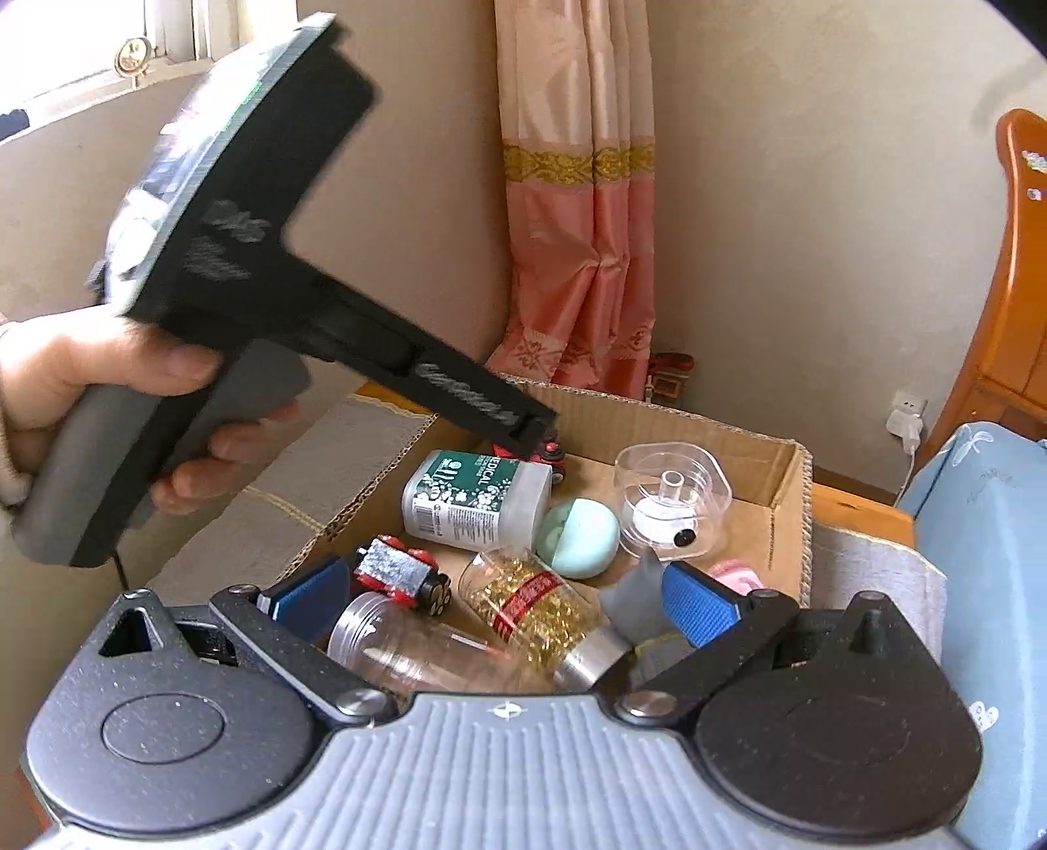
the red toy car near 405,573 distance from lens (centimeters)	25
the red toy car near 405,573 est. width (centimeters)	3
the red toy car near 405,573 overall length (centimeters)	6
